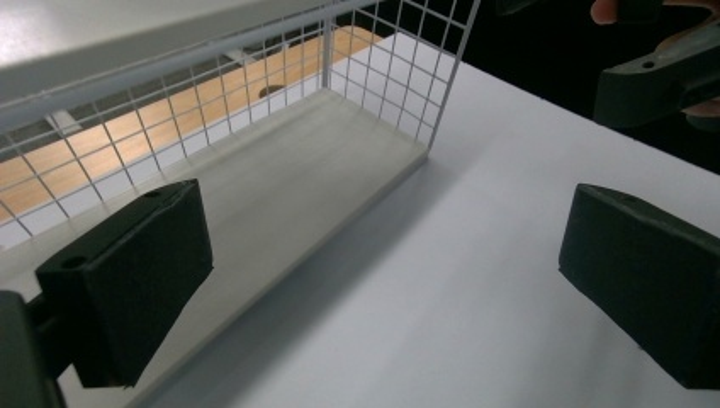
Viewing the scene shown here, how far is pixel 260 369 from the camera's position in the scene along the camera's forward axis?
0.238 metres

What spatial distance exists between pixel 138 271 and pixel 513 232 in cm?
33.5

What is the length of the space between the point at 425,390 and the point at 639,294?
208mm

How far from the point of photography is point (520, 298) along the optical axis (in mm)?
297

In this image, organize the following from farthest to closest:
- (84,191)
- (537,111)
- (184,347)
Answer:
(537,111), (84,191), (184,347)

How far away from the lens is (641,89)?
110 millimetres

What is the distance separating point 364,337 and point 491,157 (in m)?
0.257

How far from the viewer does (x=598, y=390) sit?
10.07 inches

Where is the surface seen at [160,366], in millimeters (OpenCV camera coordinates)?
(-120, 99, 222)

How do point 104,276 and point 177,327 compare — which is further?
point 177,327

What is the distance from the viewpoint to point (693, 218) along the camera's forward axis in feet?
1.261

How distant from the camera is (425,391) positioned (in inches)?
9.48

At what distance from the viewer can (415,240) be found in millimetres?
323

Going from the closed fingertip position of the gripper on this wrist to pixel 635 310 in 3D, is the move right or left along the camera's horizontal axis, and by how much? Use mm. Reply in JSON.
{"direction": "right", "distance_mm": 38}

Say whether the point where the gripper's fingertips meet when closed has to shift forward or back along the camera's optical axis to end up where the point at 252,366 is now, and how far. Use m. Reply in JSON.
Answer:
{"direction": "forward", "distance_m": 0.126}

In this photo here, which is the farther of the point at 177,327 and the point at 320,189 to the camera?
the point at 320,189

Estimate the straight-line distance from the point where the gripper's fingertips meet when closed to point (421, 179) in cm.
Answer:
27.0

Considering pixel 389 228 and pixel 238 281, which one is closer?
pixel 238 281

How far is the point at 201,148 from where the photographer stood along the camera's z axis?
0.370 meters

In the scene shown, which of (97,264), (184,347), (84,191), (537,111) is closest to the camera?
(97,264)

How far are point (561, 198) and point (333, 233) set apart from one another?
246mm

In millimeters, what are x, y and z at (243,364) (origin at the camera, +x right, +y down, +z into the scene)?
(-75, 105, 239)

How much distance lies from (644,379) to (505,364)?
0.105m

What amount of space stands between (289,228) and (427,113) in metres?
0.246

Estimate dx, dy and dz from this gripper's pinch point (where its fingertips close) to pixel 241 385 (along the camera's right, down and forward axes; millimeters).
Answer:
(-84, 108, 118)

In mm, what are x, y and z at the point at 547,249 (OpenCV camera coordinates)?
(173, 42, 335)

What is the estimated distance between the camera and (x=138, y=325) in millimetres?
63
